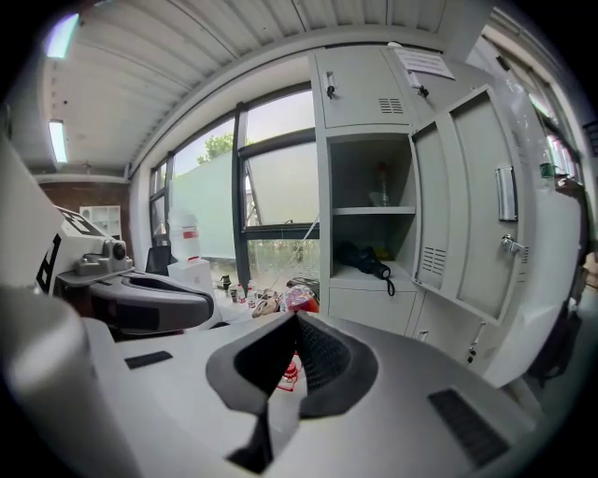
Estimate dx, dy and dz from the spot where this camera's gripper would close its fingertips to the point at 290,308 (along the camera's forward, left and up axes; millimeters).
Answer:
(816, 55, -426)

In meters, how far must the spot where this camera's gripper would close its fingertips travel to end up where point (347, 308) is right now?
0.36

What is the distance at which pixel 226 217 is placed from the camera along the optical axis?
1453mm

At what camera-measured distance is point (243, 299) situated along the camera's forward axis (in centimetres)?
124.7

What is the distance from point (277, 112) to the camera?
115.2 cm

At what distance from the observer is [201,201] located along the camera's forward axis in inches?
62.34

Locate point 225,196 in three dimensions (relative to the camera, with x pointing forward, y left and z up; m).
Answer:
(1.431, 0.815, 0.483)

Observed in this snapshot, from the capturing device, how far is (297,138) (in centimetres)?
108.6

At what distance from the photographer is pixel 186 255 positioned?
0.98m

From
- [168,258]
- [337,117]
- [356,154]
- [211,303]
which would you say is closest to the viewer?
[211,303]

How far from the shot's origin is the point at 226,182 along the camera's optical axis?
4.636 ft

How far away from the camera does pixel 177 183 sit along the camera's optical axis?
1.78 m

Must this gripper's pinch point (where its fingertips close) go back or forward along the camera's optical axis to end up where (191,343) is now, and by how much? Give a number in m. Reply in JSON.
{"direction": "back", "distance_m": 0.061}

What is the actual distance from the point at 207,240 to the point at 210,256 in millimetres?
205

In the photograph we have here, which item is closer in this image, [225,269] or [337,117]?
[337,117]

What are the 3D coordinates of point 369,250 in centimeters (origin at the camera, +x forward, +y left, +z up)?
(43.7, -23.3, -3.6)

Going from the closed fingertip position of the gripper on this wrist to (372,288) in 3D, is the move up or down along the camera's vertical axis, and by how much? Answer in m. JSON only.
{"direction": "down", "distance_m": 0.088}

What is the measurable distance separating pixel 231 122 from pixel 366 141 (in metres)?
1.83

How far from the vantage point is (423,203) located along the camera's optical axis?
0.29 meters

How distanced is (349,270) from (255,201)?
3.960 ft

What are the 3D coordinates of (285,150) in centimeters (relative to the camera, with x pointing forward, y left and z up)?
(120.3, 12.8, 84.5)

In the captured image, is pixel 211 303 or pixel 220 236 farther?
pixel 220 236

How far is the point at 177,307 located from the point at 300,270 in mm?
1251

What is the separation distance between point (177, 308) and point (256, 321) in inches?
2.50

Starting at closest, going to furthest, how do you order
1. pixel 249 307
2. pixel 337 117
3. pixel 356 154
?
1. pixel 337 117
2. pixel 356 154
3. pixel 249 307

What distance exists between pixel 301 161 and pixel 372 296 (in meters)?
1.20
